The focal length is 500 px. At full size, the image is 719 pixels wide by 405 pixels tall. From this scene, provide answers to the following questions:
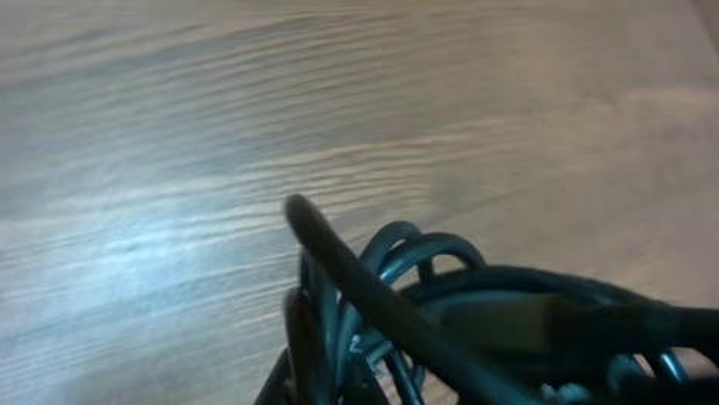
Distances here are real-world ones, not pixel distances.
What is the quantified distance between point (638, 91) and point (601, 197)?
0.548 ft

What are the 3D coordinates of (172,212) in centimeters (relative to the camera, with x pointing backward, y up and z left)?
(-33.3, -0.7, 12.7)

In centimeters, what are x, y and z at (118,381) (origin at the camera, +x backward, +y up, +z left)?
(-29.4, -10.8, 14.6)

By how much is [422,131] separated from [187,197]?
211mm

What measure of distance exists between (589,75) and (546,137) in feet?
0.39

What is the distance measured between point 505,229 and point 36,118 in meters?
0.38

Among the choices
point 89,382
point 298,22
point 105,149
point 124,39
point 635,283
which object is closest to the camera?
point 89,382

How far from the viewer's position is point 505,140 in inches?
19.05

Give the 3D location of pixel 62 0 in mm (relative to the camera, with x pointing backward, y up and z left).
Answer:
(-338, 142, 210)

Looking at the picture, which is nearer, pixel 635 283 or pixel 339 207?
pixel 339 207

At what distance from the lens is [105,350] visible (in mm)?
294

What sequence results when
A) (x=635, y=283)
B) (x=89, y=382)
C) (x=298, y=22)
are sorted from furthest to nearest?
(x=635, y=283) → (x=298, y=22) → (x=89, y=382)

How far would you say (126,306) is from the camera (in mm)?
306

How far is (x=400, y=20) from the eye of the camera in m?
0.47

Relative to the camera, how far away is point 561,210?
19.32 inches

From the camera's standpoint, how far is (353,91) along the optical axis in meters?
0.42

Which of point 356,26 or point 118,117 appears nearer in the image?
point 118,117

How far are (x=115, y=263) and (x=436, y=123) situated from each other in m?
0.29

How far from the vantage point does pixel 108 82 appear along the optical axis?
1.106 ft

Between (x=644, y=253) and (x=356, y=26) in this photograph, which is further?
(x=644, y=253)

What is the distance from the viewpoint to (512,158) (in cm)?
48.2

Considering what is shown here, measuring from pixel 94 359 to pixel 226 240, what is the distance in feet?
0.36

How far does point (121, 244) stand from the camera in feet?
1.03
